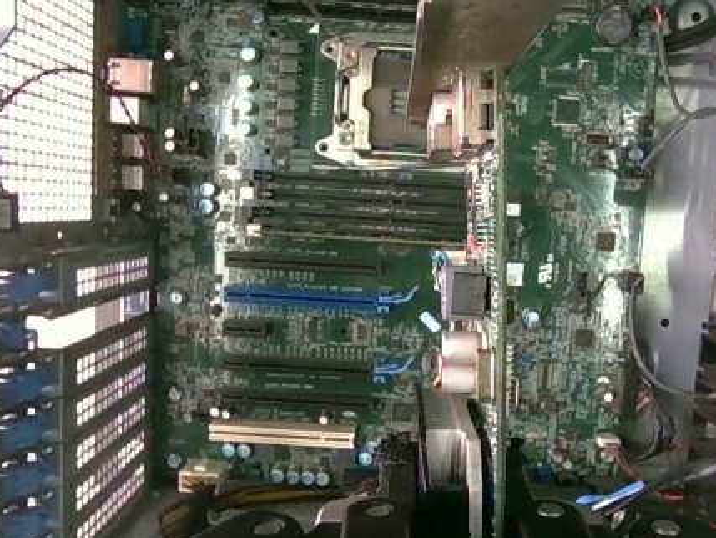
What's the depth to the spot at (109, 248), in centimetres?

34.3

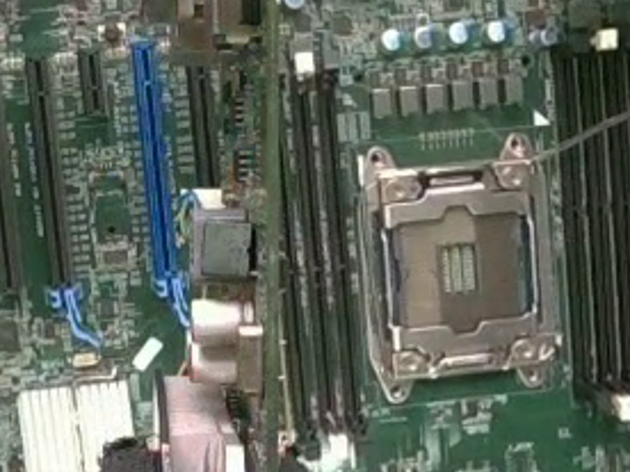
What's the depth to the spot at (574, 53), in centimetres?

36.4

